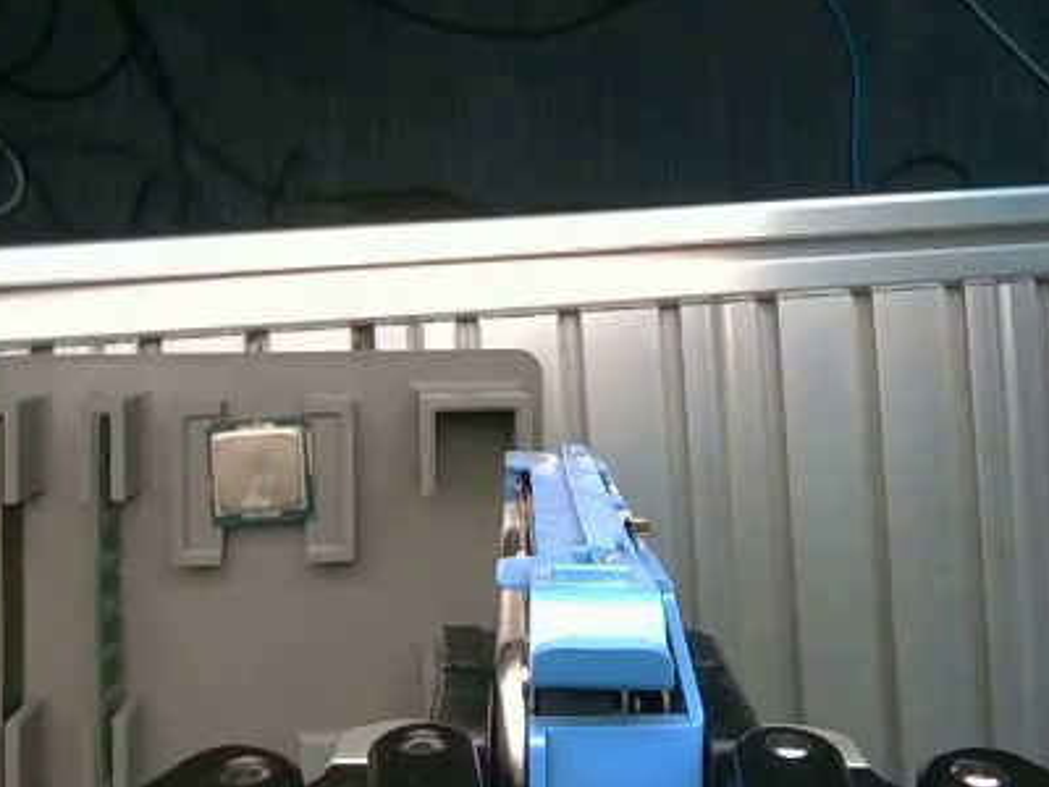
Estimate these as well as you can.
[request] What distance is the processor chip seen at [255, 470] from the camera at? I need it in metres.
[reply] About 0.374 m.
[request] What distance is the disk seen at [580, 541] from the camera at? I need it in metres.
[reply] About 0.160 m.
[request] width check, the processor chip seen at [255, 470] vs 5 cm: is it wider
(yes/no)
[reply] No.
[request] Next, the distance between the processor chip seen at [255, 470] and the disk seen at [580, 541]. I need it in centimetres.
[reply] About 24.0 cm.
